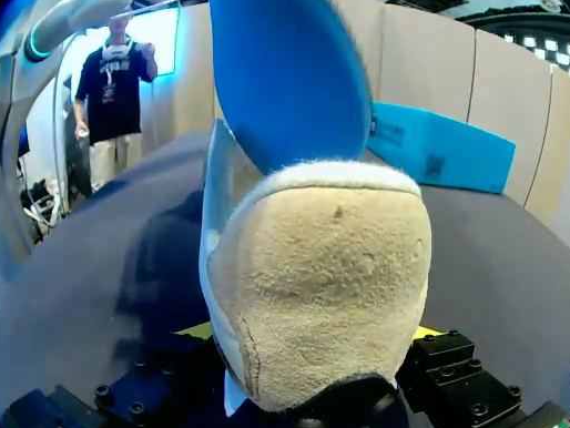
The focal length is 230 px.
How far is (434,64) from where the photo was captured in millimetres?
1311

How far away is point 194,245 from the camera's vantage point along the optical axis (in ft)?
0.718

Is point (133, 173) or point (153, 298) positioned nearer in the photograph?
point (153, 298)

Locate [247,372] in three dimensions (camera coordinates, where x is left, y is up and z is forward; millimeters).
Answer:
(13, -47, 58)

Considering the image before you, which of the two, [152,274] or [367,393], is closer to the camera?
[367,393]

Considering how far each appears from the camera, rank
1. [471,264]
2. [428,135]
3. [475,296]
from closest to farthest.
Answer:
[475,296], [471,264], [428,135]

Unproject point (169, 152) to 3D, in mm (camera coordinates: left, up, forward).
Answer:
(329, 178, 588)

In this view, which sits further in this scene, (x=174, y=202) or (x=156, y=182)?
(x=156, y=182)

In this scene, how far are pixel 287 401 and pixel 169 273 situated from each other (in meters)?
0.163

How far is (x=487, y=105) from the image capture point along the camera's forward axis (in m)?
1.231

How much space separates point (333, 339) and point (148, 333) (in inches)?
5.55

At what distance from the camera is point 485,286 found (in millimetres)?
157

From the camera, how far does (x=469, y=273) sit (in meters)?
0.176

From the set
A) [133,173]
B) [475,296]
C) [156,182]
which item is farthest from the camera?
[133,173]

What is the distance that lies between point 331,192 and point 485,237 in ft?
1.044

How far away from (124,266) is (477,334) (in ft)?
1.039

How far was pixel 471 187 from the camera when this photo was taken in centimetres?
39.0

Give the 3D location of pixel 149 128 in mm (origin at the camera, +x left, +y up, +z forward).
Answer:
(1212, 776, 1719)

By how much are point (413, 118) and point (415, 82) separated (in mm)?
1590

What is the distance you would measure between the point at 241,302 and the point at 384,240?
0.131 feet

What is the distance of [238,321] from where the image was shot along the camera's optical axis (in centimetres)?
5.9

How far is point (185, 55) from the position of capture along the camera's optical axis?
149.9 centimetres

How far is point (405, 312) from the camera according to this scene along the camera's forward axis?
0.187 feet
